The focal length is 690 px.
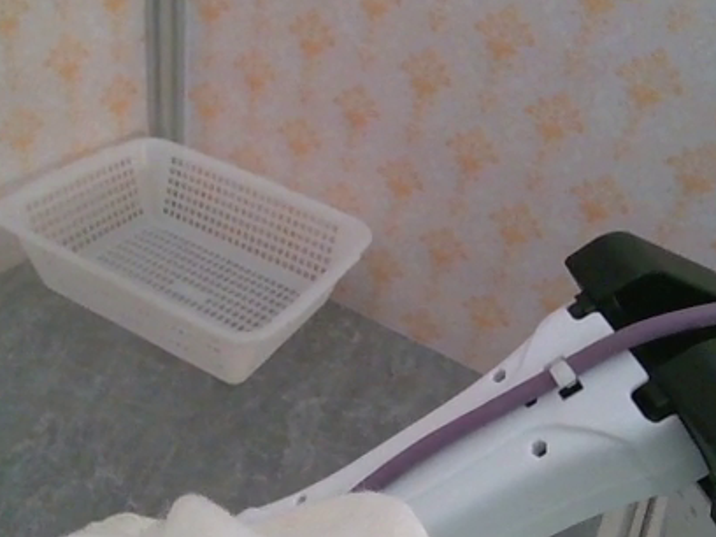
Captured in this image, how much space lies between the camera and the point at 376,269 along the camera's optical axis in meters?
0.88

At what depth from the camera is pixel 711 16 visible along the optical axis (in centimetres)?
58.7

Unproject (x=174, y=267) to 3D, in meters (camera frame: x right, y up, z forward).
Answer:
(-0.226, 0.000, 0.848)

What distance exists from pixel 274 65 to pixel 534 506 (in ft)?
2.26

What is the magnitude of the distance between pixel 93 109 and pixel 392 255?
1.308ft

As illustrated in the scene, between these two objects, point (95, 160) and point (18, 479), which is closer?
point (18, 479)

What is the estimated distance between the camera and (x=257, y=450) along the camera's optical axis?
0.65 meters

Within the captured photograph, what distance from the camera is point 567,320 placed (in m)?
0.25

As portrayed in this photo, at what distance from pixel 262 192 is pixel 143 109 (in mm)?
205

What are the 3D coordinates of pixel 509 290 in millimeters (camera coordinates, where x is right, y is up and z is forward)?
(174, -26, 796)

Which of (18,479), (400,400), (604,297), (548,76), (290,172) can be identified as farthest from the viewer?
(290,172)

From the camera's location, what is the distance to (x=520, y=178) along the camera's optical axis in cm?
73.1

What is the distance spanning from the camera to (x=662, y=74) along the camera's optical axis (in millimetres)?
623

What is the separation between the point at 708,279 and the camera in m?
0.26

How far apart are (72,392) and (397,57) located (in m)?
0.48

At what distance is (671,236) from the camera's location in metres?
0.68

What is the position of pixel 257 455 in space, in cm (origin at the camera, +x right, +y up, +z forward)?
(-9.6, -17.7, 64.3)

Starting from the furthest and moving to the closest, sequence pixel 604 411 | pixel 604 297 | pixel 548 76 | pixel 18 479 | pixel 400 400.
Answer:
pixel 400 400 > pixel 548 76 > pixel 18 479 > pixel 604 297 > pixel 604 411

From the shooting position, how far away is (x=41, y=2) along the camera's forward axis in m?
0.71

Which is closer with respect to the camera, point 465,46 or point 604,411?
point 604,411

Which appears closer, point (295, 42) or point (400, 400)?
point (400, 400)

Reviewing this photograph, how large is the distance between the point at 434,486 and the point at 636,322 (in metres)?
0.09

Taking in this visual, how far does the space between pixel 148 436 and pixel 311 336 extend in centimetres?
22.6
